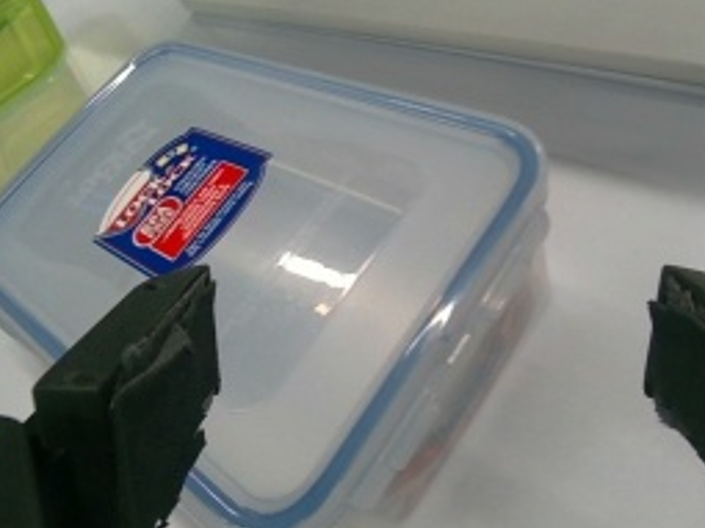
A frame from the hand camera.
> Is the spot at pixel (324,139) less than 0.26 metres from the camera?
Yes.
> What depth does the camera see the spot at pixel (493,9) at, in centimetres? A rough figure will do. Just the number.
27
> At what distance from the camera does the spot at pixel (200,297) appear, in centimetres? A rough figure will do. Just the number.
9
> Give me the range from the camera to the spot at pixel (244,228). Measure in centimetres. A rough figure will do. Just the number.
17
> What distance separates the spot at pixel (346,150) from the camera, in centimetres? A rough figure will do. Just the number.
18
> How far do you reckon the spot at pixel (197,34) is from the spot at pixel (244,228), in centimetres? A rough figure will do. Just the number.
27
